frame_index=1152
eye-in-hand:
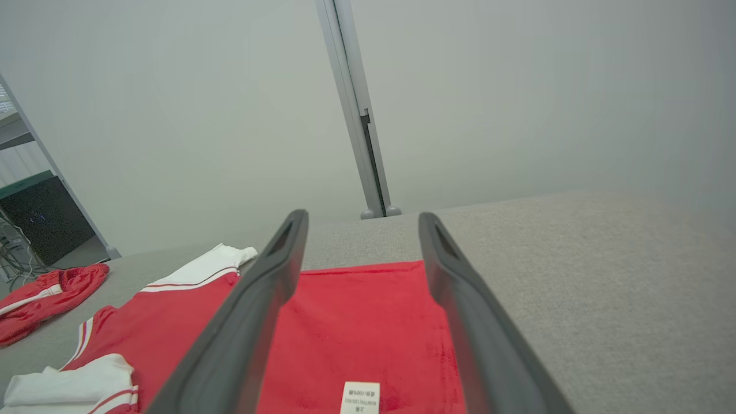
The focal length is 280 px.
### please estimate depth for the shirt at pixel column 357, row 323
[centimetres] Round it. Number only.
26

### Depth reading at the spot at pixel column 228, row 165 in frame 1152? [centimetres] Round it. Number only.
75

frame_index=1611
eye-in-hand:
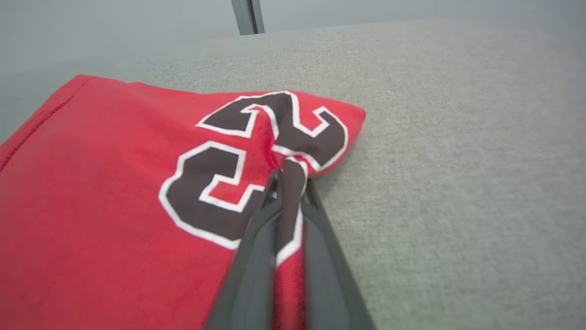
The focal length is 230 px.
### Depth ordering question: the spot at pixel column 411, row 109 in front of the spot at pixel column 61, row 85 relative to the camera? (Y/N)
Y.

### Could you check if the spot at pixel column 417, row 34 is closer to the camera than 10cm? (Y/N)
N.

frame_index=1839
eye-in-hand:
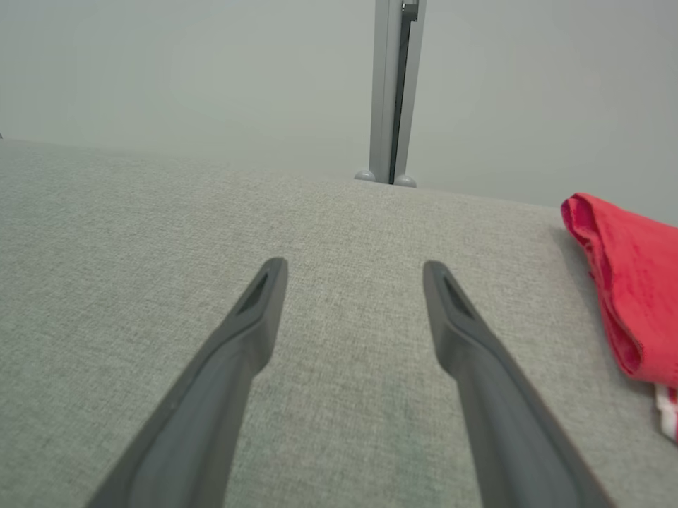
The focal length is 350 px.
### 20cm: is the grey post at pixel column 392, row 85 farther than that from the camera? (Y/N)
Y.

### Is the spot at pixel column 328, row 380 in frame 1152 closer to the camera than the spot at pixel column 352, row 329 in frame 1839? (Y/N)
N.

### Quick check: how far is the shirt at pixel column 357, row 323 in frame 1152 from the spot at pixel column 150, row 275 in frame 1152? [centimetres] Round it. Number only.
39

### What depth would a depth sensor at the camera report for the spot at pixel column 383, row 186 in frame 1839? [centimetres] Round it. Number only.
30

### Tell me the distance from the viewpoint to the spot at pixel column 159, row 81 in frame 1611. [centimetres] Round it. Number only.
21

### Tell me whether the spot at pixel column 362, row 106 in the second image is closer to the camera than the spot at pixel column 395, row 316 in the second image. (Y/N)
N.

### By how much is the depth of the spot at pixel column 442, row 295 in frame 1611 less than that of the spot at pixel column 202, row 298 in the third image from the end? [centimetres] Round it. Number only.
26

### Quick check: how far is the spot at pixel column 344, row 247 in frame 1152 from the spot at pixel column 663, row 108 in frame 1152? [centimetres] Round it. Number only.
71

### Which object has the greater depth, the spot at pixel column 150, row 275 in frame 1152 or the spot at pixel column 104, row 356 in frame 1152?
spot at pixel column 150, row 275 in frame 1152

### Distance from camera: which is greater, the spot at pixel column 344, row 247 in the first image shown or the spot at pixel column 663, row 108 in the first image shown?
spot at pixel column 663, row 108 in the first image shown

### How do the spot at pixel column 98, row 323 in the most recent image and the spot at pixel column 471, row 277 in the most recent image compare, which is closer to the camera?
spot at pixel column 98, row 323 in the most recent image

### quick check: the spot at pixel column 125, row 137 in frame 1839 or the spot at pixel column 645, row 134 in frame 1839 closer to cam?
spot at pixel column 645, row 134 in frame 1839

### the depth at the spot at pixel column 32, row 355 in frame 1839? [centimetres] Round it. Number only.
15

